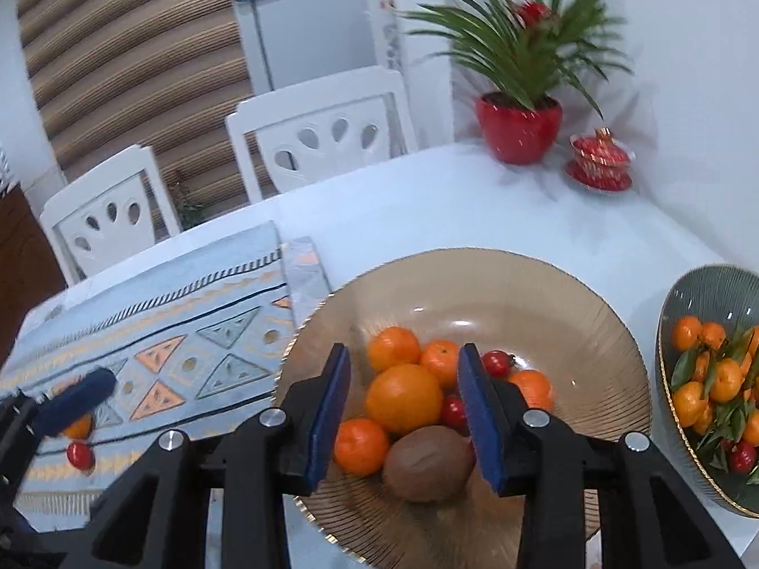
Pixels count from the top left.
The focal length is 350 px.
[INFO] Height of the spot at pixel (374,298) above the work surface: 5 cm
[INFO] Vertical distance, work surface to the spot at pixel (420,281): 5 cm
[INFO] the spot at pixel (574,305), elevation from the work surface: 5 cm
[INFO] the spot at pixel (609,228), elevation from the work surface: 0 cm
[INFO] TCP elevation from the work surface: 15 cm
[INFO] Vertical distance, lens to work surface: 27 cm
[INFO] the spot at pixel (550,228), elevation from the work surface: 0 cm
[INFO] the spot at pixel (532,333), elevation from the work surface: 2 cm
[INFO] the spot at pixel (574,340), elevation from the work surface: 3 cm
